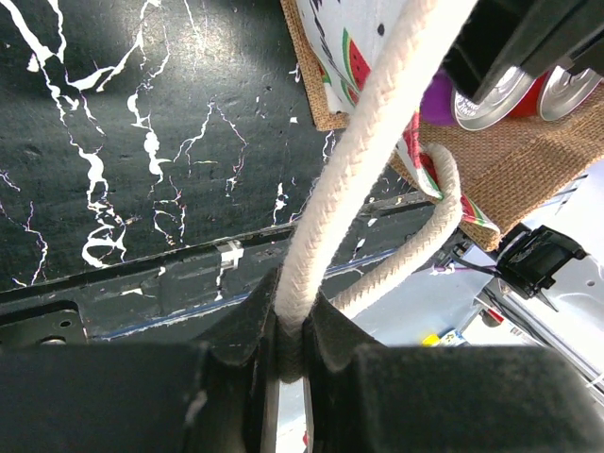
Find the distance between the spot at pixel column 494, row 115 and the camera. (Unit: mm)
about 168mm

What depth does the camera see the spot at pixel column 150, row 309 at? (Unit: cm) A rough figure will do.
about 31cm

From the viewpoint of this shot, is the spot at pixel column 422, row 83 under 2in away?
no

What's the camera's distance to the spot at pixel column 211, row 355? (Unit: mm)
about 36mm

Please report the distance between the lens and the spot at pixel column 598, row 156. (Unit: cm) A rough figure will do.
about 17cm

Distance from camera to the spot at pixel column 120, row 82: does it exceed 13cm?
yes

